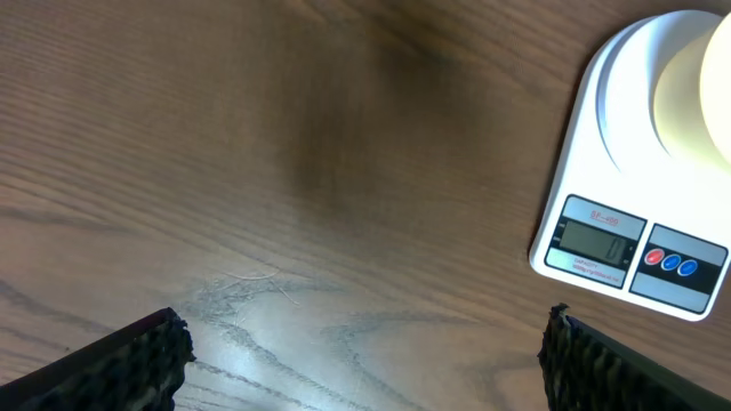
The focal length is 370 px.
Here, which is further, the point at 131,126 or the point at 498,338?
the point at 498,338

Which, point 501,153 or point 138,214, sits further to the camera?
point 501,153

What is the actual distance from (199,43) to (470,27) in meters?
0.197

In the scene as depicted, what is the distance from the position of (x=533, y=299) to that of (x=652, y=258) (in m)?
0.092

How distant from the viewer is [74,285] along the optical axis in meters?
0.241

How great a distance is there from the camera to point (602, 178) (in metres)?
0.265

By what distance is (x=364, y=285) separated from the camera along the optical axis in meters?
0.265

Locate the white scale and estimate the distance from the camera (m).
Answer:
(604,148), 0.265 m

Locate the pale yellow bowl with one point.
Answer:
(698, 93)

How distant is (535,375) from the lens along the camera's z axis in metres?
0.280

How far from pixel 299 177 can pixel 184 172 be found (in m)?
0.078

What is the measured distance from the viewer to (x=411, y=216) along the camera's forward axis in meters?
0.271

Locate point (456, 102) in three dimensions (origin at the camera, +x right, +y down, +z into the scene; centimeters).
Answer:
(6.6, -7.8, 27.7)

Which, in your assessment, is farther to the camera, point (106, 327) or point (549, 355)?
point (106, 327)

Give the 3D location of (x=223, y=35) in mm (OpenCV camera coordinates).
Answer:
(-101, -119, 257)

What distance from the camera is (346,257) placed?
0.866ft

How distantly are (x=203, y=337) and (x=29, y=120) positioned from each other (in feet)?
0.598

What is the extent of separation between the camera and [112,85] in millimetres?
247

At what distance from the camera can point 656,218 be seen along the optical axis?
0.272 meters
